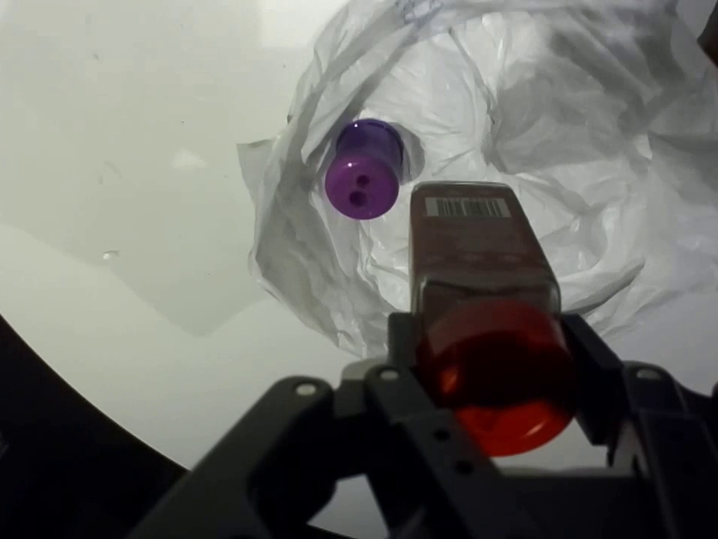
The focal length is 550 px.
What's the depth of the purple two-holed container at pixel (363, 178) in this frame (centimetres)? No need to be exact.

33 centimetres

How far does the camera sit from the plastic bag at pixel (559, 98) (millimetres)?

328 millimetres

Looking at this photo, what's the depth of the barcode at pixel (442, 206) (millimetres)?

201 millimetres

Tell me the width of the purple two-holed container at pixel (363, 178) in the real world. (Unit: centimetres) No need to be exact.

4 centimetres

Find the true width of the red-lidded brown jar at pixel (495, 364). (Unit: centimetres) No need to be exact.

4 centimetres

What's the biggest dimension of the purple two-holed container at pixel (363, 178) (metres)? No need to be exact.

0.07 metres

